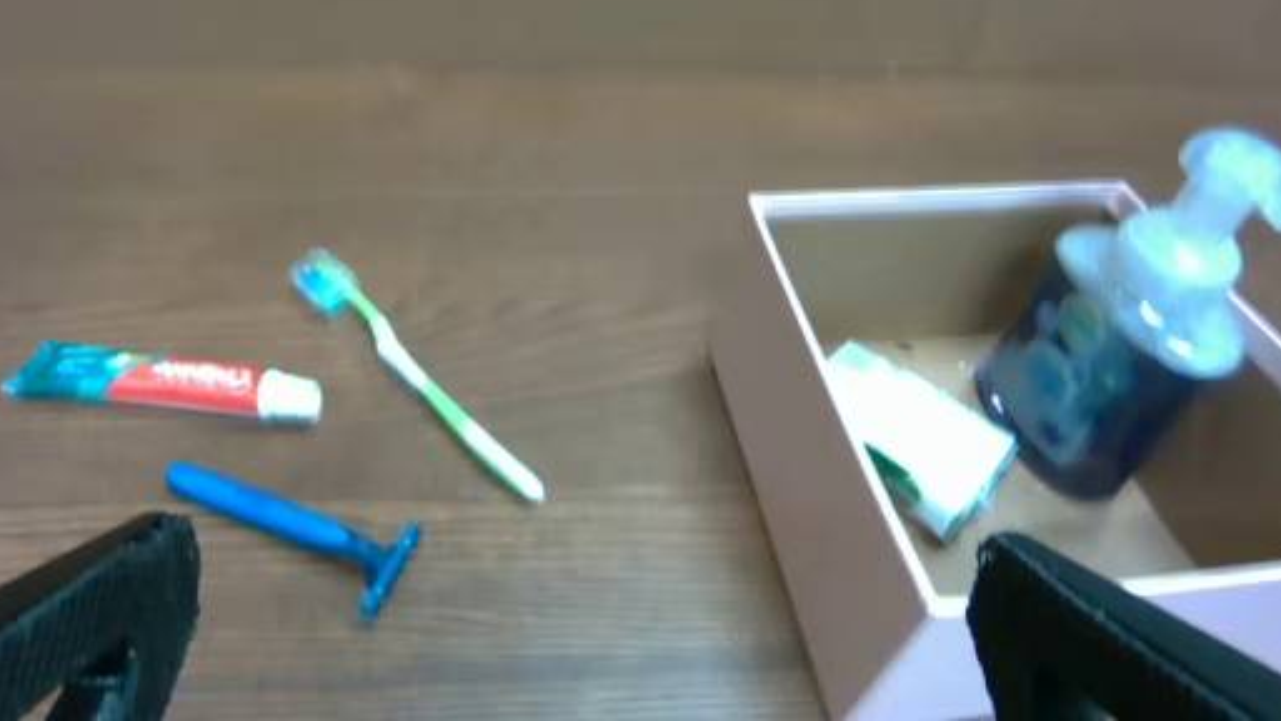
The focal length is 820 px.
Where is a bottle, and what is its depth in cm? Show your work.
Position in the image: (1124, 334)
Edge pixels: (1076, 228), (1225, 377)
Span in pixels = sqrt((1225 - 1076)^2 + (377 - 228)^2) = 211 px
Real span: about 7.9 cm
Depth = focal length * real span / span in pixels = 820 * 7.9 / 211 = 30.7 cm
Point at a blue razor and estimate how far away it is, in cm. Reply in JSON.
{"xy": [236, 499], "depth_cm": 33.2}
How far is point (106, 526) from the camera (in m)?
0.335
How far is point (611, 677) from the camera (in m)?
0.301
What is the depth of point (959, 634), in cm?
22.9
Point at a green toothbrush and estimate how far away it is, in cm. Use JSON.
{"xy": [324, 281], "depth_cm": 42.9}
